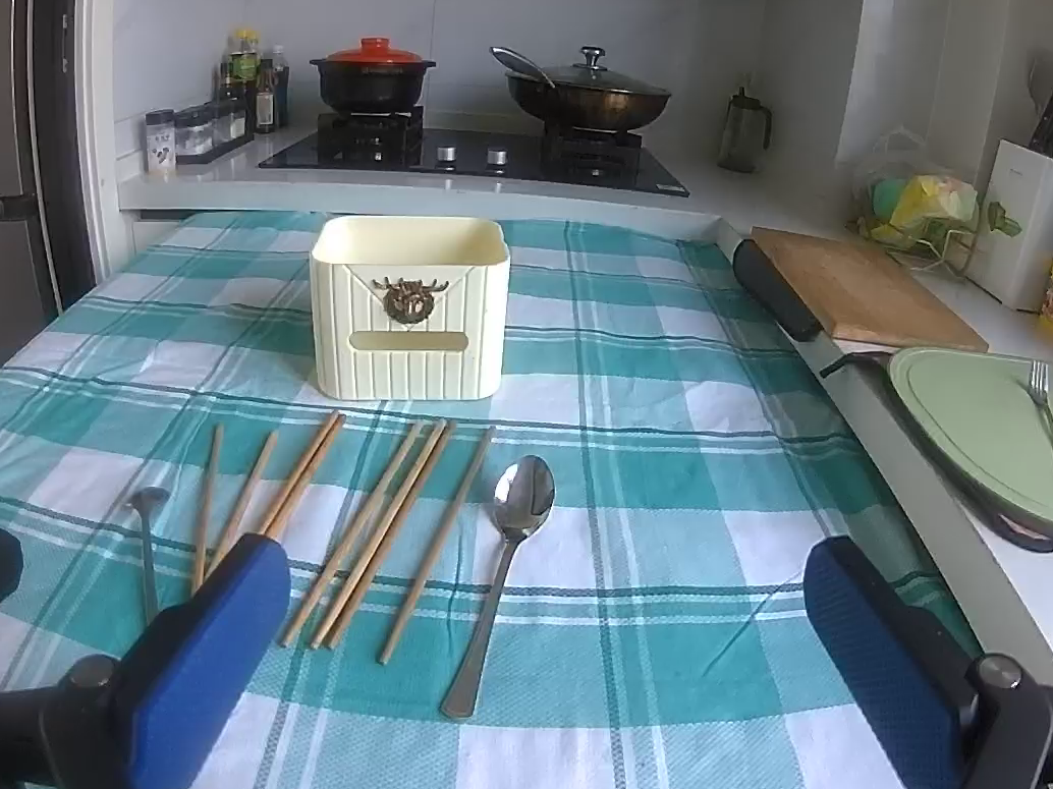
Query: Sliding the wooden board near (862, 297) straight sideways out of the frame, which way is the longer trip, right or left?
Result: left
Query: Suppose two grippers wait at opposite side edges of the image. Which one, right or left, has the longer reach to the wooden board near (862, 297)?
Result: left
